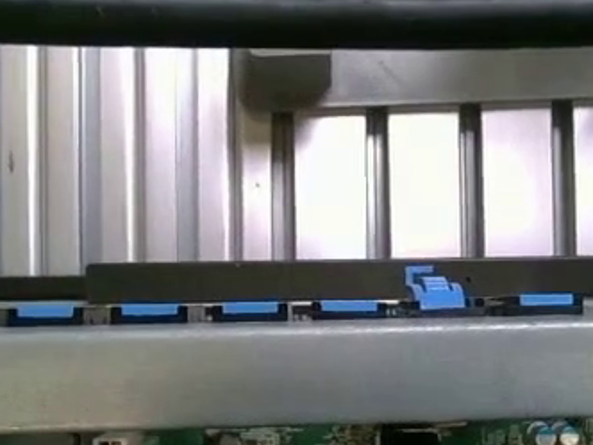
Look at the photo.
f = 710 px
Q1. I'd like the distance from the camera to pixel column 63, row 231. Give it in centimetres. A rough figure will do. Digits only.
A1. 29

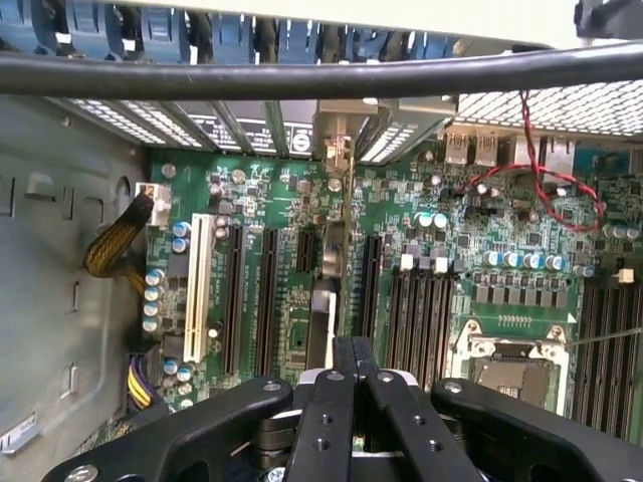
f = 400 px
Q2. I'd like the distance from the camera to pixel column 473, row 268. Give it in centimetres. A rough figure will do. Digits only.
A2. 25

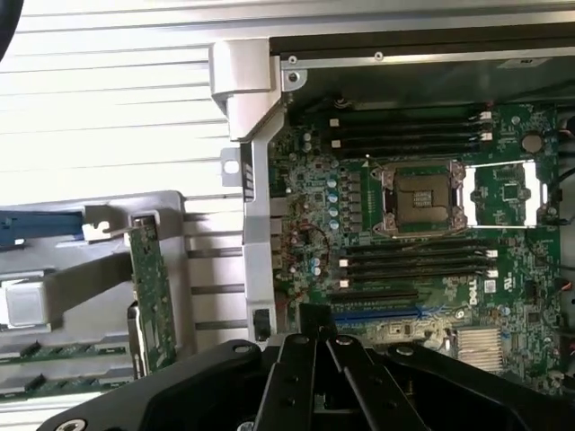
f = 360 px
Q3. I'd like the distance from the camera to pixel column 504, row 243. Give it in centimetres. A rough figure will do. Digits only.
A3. 36

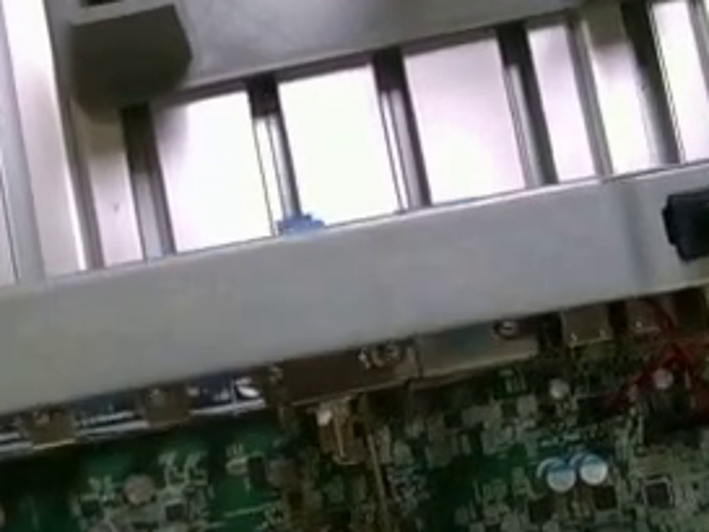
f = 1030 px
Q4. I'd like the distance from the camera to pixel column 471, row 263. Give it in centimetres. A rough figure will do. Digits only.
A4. 14

